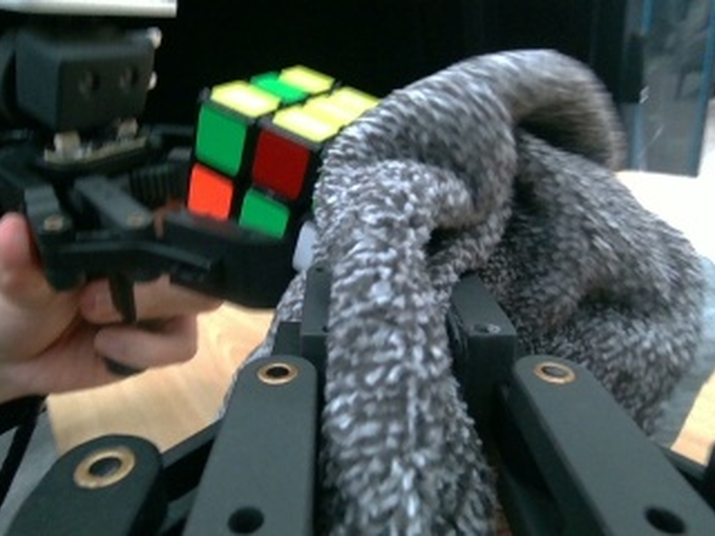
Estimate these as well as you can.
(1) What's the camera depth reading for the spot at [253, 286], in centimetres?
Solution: 13.4
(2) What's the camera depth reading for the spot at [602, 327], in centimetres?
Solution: 10.4
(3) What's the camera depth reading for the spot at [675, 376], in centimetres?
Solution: 10.3
